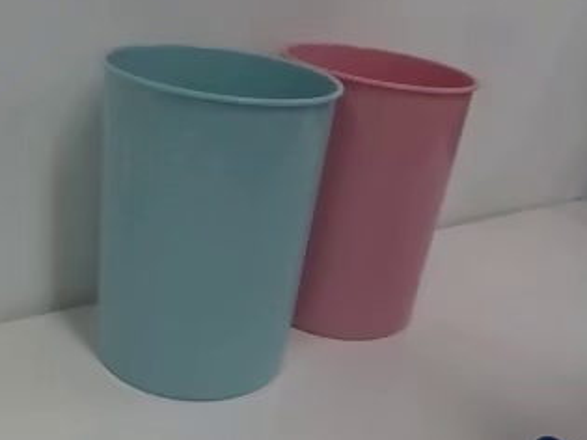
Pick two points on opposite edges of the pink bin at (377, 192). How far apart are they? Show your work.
Actual span ~ 25.4 cm
Opposite edges: (380, 51), (380, 336)
Apparent span = 336 - 51 = 285 px
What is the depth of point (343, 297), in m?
0.60
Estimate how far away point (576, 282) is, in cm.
78.9
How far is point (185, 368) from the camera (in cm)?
50.2
